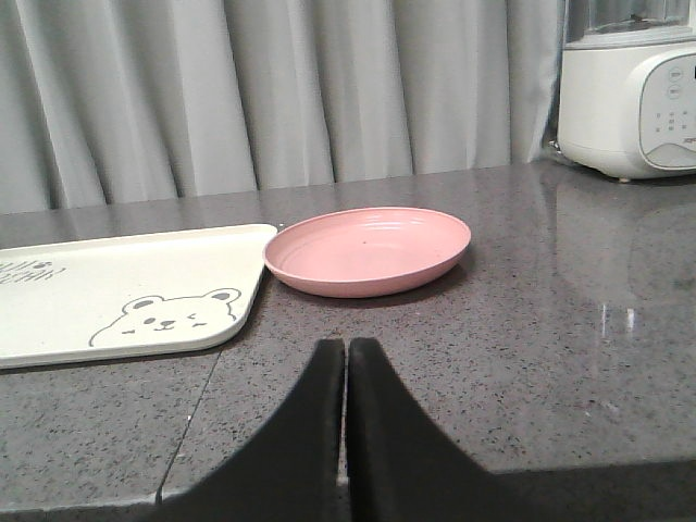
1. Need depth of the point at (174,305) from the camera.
47.6 cm from the camera.
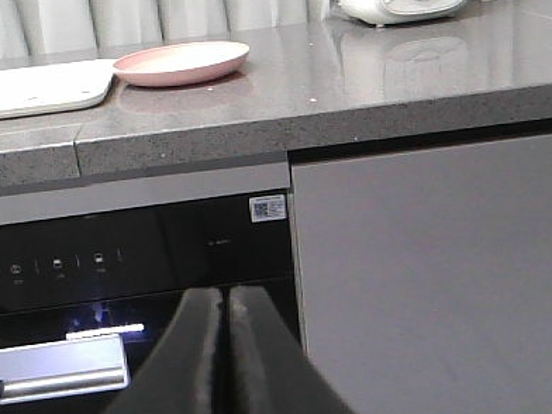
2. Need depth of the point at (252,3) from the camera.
133.2 cm from the camera.
